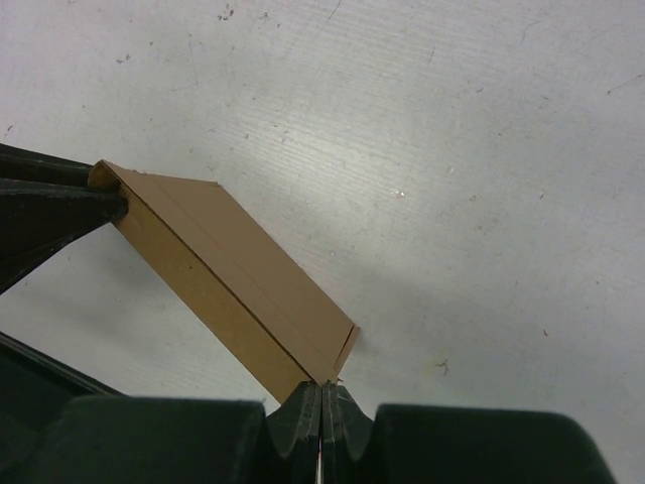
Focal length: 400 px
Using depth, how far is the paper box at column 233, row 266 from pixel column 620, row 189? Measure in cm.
21.3 centimetres.
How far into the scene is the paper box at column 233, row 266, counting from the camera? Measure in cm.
18.3 centimetres.
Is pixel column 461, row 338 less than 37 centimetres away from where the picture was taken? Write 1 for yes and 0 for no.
1
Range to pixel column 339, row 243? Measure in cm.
24.2 centimetres.
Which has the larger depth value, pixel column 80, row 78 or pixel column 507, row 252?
Pixel column 80, row 78.
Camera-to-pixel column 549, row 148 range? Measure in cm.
22.2 centimetres.
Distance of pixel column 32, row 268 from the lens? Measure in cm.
16.5 centimetres.
